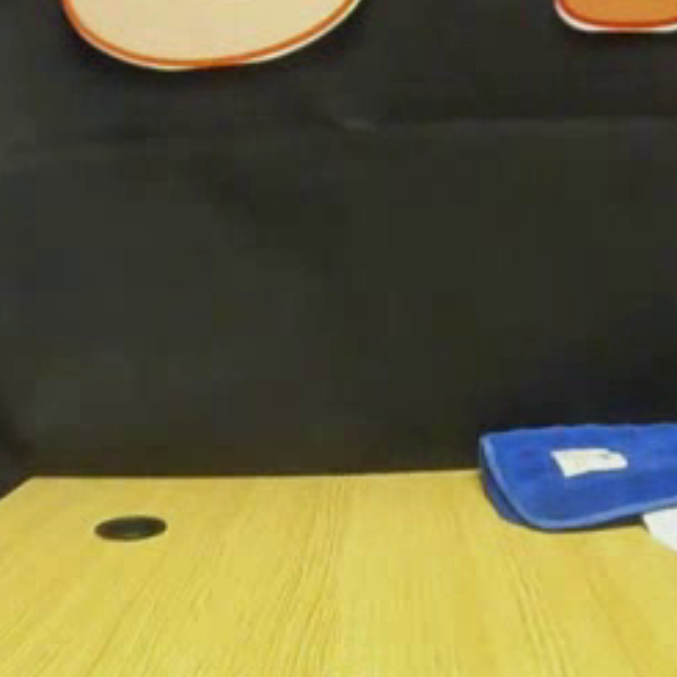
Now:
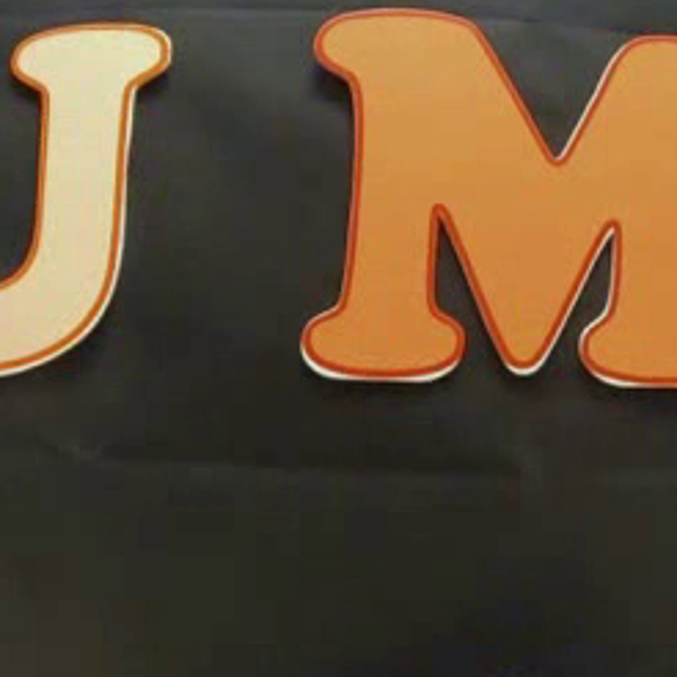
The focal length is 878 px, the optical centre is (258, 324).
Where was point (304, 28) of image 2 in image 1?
out of view
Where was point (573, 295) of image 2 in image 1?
out of view
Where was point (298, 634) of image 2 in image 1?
[583, 295]
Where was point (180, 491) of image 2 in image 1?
[462, 160]
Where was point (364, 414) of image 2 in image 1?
[618, 67]
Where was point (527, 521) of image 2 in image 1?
out of view
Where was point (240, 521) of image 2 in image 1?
[521, 185]
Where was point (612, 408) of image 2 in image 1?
out of view
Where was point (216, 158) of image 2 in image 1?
out of view
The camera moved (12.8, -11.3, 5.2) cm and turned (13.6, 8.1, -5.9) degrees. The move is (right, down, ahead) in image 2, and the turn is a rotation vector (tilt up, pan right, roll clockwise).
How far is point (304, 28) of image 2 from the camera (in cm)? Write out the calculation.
Match in image 1: out of view, so can't triangulate
Depth by eye ≈ 66.2 cm
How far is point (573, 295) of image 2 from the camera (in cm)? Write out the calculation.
Match in image 1: out of view, so can't triangulate
Depth by eye ≈ 62.6 cm
